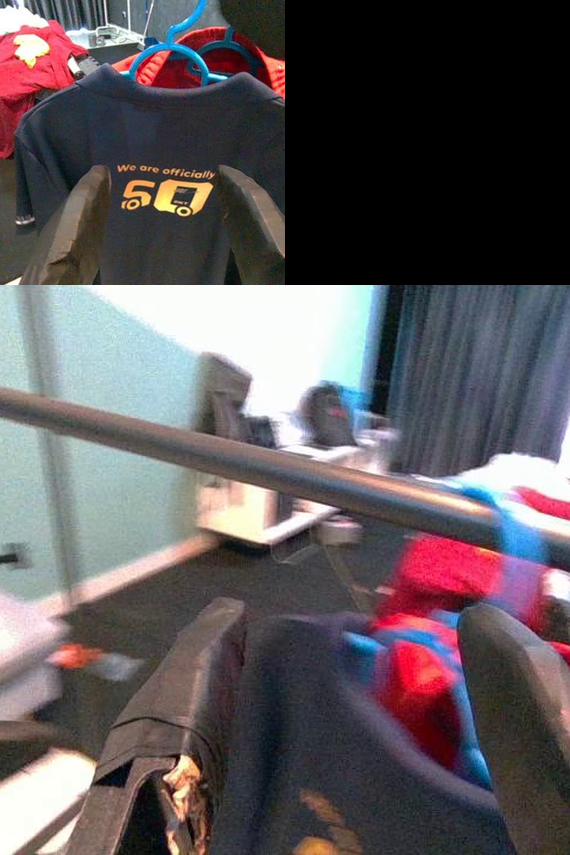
Query: How far is the spot at pixel (x=496, y=643) from me, looking through this camera?
A: 1.5 inches B: 0.4 inches C: 0.7 inches D: 3.3 inches
Result: D
Query: Compare the spot at pixel (x=235, y=627) with the spot at pixel (x=544, y=758): which one is closer to the camera?
A: the spot at pixel (x=235, y=627) B: the spot at pixel (x=544, y=758)
Result: B
Query: camera to the spot at pixel (x=212, y=769) longer than camera to the spot at pixel (x=481, y=635)?
A: No B: Yes
Result: A
Query: Estimate the distance from the camera to the spot at pixel (x=138, y=717).
A: 2.8 inches B: 1.4 inches C: 10.8 inches D: 5.5 inches
Result: A
Query: What distance is the spot at pixel (x=183, y=823) from the camera at?
A: 1.7 inches B: 2.5 inches C: 3.7 inches D: 1.1 inches
Result: B
Query: What's the distance between the spot at pixel (x=212, y=769) and the spot at pixel (x=496, y=643)?
A: 2.0 inches B: 1.3 inches
Result: A
